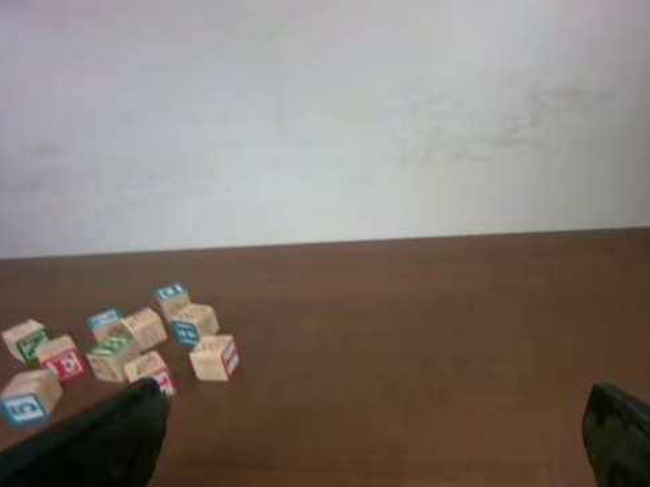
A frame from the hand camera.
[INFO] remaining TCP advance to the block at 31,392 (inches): 8
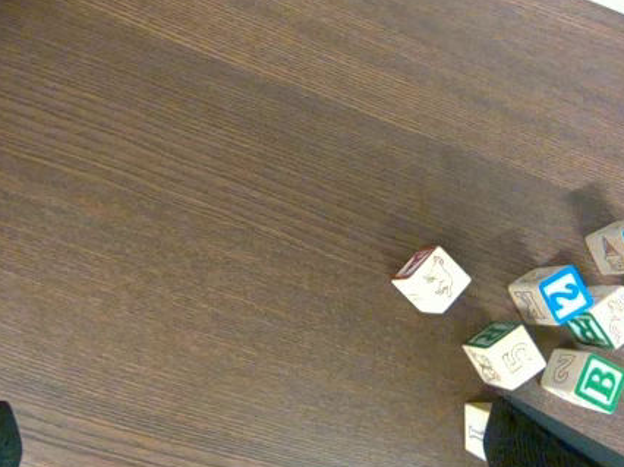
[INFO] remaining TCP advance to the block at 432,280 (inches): 7
